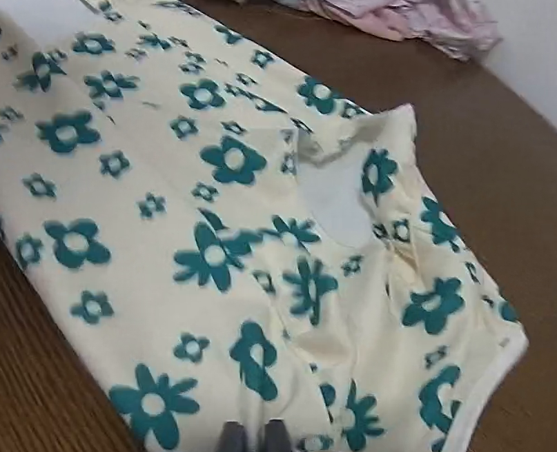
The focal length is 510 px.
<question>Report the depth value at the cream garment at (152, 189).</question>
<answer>222 mm.</answer>
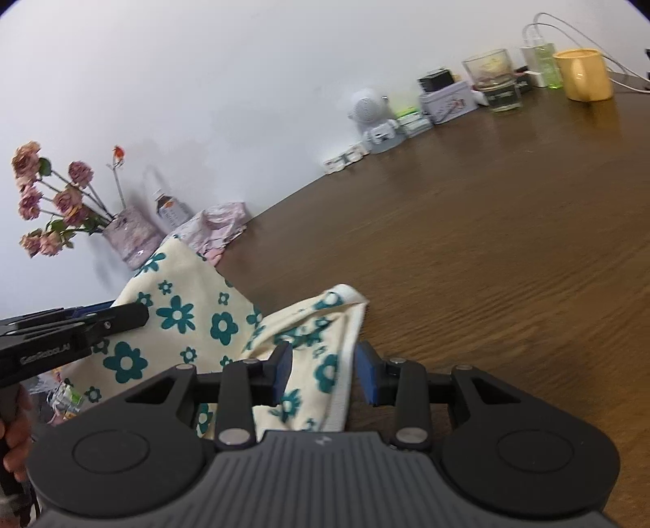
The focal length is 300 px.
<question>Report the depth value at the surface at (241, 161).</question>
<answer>670 mm.</answer>
